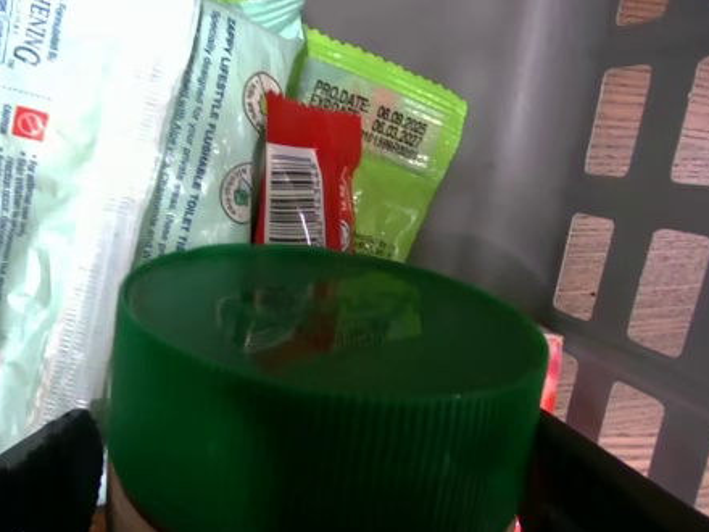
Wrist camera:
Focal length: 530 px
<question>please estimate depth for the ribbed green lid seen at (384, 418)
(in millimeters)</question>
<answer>61mm.</answer>
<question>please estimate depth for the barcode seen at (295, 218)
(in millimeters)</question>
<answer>115mm.</answer>
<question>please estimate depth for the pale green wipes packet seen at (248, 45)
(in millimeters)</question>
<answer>107mm.</answer>
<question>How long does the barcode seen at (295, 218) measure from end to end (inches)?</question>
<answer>Roughly 0.8in.</answer>
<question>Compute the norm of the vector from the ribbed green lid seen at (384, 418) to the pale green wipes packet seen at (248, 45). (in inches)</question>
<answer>It comes to 3.1in.</answer>
